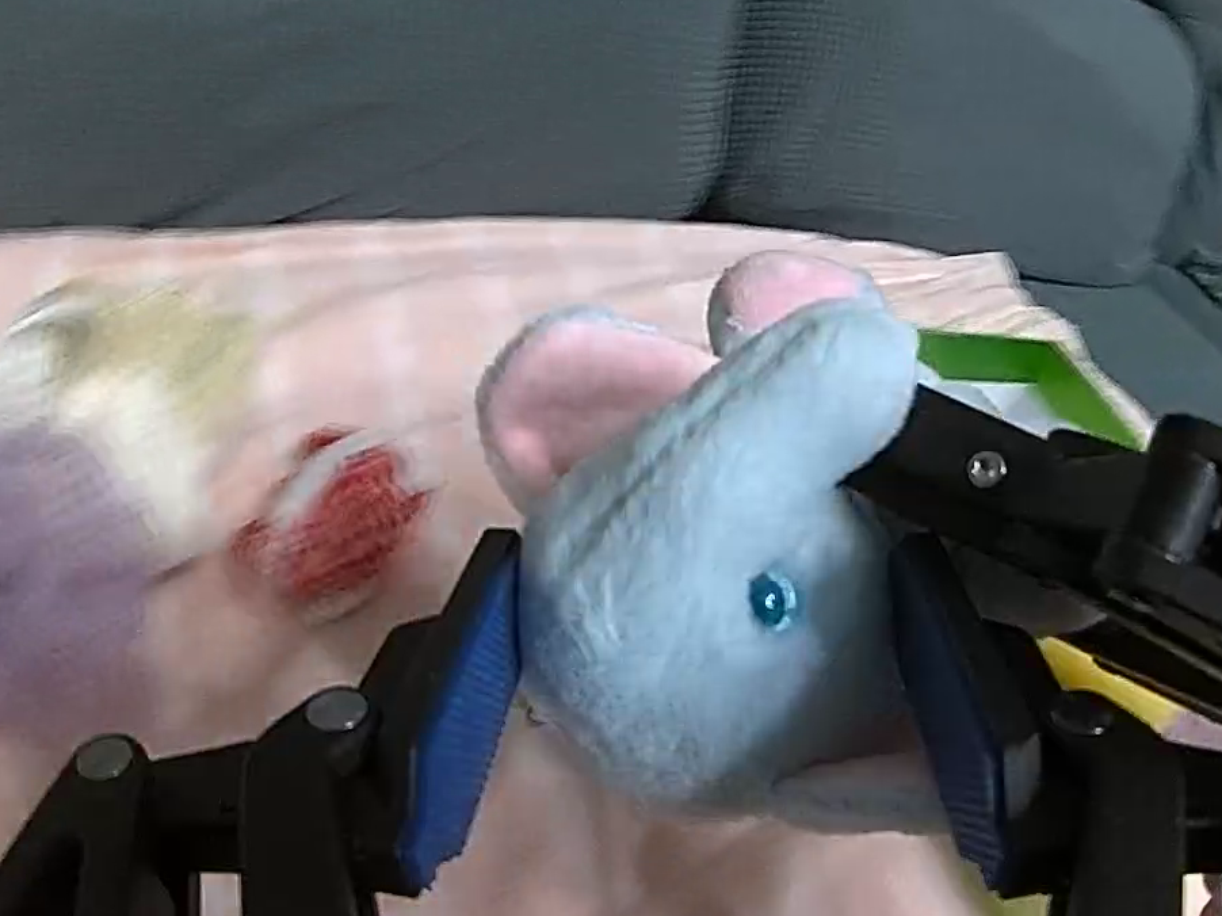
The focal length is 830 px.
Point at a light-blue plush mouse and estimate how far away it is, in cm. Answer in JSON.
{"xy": [703, 576], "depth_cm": 10.5}
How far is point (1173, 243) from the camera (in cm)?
103.1
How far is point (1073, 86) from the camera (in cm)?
69.5
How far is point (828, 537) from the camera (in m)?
0.110
